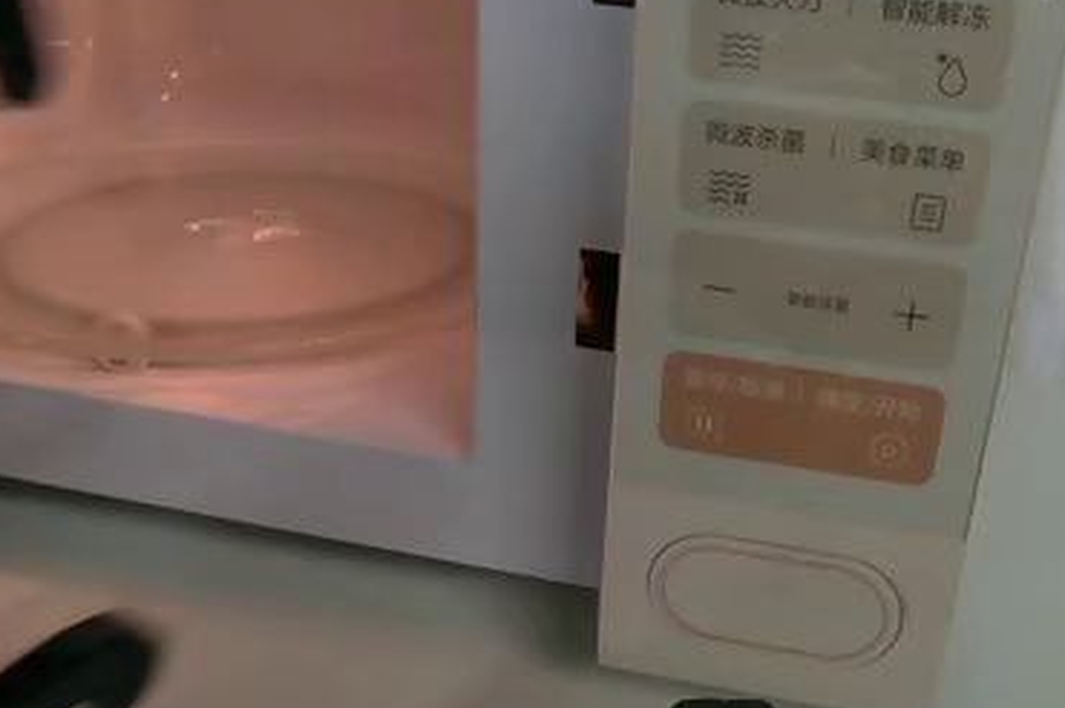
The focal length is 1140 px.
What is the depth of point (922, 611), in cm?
25.3
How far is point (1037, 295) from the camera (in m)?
0.55
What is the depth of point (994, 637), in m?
0.32
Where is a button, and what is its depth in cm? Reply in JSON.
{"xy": [775, 600], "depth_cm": 25.8}
